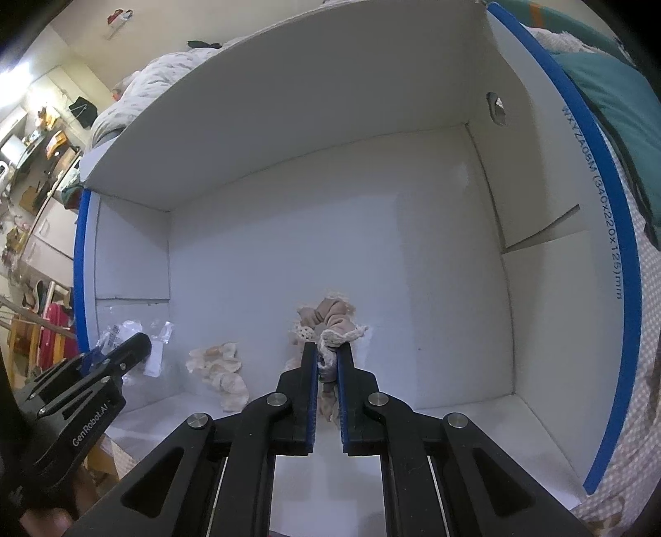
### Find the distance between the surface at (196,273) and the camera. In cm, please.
approximately 23 cm

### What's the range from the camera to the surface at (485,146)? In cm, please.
approximately 14 cm

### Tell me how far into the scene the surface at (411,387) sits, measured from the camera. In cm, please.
approximately 17 cm

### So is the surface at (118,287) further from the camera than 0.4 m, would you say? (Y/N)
N

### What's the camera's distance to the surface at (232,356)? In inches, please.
approximately 8 in

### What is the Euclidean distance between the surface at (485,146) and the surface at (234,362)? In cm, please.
approximately 26 cm

